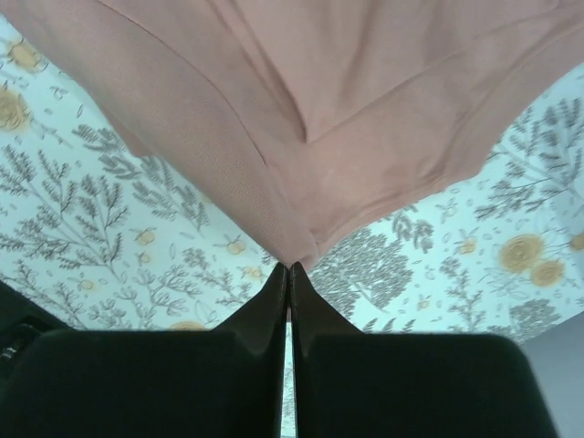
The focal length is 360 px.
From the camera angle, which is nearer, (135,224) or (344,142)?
(344,142)

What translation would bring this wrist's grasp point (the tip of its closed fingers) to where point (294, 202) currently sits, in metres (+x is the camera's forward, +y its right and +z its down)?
(0.086, 0.003, -0.033)

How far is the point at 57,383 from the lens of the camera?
0.031 metres

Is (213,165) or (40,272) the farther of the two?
(40,272)

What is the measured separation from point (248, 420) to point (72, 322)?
316 mm

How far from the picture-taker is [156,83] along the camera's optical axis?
0.196m

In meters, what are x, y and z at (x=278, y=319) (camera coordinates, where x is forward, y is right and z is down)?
(0.088, -0.003, 0.024)

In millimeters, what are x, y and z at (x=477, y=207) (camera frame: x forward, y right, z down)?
(286, 149, -12)

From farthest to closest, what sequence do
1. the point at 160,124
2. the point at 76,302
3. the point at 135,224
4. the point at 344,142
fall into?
the point at 76,302 → the point at 135,224 → the point at 344,142 → the point at 160,124

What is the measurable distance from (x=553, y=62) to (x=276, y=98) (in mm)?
185

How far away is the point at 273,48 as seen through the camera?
211 mm

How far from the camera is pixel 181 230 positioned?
0.272 meters

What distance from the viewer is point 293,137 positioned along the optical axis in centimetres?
23.0

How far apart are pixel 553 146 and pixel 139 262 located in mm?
330

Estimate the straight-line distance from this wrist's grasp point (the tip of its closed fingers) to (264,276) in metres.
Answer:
0.153

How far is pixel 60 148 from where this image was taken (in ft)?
0.773

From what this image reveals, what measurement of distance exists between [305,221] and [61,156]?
0.169 m

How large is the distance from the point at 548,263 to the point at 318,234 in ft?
0.747

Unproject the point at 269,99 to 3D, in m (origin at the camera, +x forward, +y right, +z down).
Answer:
(0.220, -0.014, -0.076)

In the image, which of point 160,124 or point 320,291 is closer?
point 160,124

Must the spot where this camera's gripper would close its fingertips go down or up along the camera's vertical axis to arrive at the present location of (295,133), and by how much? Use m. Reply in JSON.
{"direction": "up", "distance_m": 0.077}

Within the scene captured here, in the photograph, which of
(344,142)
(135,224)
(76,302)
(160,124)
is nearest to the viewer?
(160,124)

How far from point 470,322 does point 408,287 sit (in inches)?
3.33

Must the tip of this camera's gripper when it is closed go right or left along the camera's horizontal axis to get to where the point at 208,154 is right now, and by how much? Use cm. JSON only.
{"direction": "left", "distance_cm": 4.8}

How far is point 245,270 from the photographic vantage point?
0.294 metres

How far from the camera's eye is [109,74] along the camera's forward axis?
0.645ft

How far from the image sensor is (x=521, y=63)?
23.2 cm
